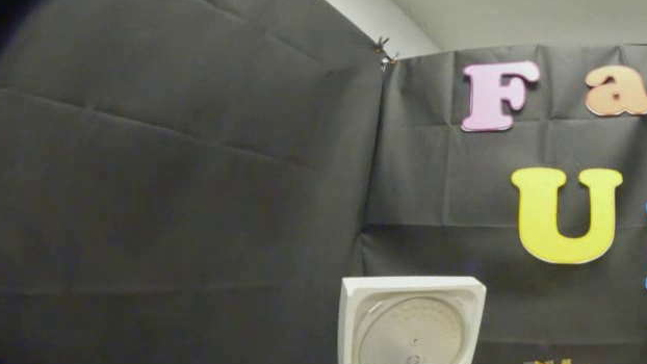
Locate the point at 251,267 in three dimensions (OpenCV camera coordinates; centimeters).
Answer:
(-21.8, 26.3, 91.3)

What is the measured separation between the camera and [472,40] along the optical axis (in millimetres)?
3003

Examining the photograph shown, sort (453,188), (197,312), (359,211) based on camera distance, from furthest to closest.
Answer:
(359,211)
(453,188)
(197,312)

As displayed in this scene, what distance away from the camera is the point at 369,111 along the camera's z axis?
1406mm

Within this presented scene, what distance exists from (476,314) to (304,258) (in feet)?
2.12

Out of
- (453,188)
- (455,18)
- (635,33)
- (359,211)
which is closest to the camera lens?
(453,188)

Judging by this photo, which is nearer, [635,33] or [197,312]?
[197,312]

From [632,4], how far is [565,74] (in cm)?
199.1

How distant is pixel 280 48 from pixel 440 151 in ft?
2.37

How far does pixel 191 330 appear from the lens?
0.74 meters

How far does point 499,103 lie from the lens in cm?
107.8

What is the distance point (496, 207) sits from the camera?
940 mm

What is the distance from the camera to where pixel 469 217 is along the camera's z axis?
989 millimetres

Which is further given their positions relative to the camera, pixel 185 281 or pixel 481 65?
pixel 481 65

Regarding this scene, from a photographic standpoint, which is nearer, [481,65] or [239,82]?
[239,82]

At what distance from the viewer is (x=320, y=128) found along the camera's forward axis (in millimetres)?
1189

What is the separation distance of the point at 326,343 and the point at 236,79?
989 mm

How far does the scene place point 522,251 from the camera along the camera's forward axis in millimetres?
833

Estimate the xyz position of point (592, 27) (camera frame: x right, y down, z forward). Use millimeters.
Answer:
(2171, -1760, 1977)

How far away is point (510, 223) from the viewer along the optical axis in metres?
0.89

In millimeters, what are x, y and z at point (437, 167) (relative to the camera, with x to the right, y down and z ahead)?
(403, -62, 1139)

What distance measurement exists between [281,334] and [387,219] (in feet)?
1.95

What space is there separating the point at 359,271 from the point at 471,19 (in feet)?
9.80
